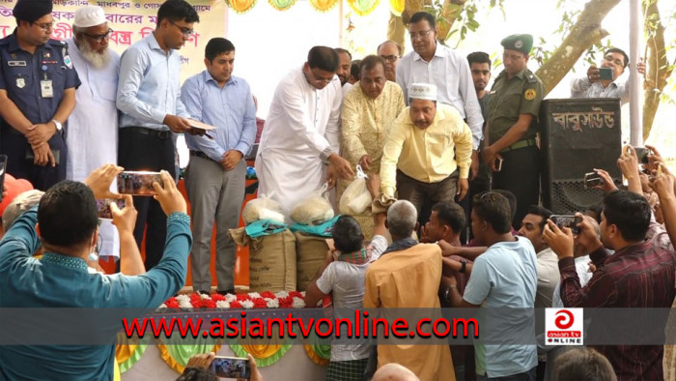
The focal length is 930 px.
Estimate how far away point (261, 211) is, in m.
6.457
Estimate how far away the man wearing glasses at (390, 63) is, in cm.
742.6
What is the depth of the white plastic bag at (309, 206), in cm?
655.9
